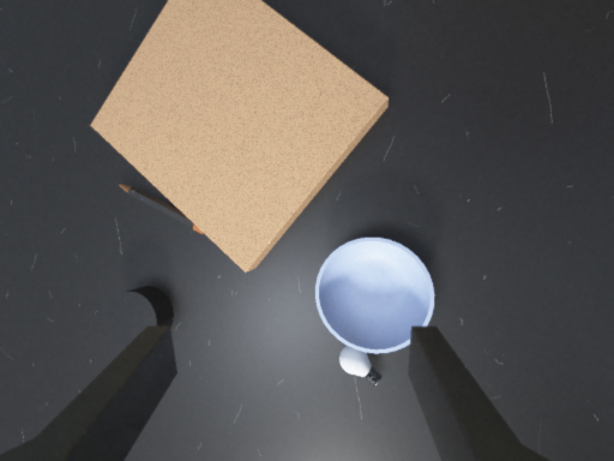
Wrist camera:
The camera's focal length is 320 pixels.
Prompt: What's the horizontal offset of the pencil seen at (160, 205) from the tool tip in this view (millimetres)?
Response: 149 to the left

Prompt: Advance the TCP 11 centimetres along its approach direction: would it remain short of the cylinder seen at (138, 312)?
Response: Yes

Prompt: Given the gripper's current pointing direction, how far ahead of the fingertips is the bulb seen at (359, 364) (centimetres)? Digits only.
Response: 13.9

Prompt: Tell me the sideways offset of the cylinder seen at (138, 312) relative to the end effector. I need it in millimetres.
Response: 165 to the left

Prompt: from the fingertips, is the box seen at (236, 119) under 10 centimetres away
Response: No

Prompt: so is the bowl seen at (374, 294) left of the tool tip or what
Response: No

